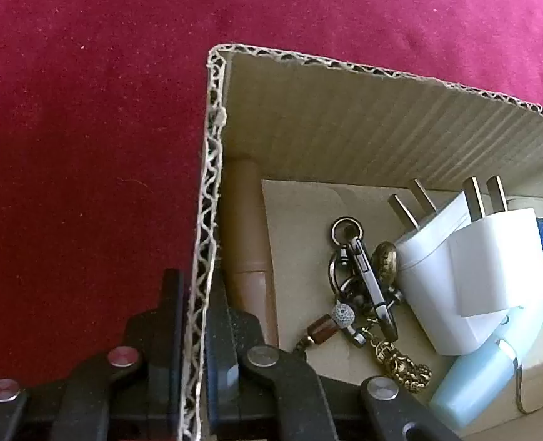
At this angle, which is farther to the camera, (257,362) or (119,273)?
(119,273)

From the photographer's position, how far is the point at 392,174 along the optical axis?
0.570 ft

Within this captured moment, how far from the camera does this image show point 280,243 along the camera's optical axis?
0.164 m

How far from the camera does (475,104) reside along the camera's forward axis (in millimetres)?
135

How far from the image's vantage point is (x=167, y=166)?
0.556 ft

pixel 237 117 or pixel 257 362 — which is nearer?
pixel 257 362

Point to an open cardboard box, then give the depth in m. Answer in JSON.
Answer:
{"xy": [396, 118], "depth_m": 0.143}

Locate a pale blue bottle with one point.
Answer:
(490, 368)

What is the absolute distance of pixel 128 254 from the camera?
15.8 centimetres

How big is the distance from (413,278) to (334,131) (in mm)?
68

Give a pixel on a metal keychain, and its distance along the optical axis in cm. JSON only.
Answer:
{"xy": [365, 300], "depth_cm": 15.6}

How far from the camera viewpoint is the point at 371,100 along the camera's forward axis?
134 millimetres

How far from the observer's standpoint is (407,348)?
157 mm

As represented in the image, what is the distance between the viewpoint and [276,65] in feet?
0.388

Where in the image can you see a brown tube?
(249,243)

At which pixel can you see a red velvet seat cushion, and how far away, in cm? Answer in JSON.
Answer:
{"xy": [9, 125], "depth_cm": 16.4}

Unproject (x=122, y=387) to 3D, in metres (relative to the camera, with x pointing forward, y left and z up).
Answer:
(0.069, 0.028, -0.035)

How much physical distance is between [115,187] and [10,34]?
13.5 cm

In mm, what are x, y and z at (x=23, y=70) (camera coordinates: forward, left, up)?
(173, 140, 84)

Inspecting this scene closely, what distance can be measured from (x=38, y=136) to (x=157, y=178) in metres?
0.070

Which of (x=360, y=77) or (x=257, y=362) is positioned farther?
(x=360, y=77)
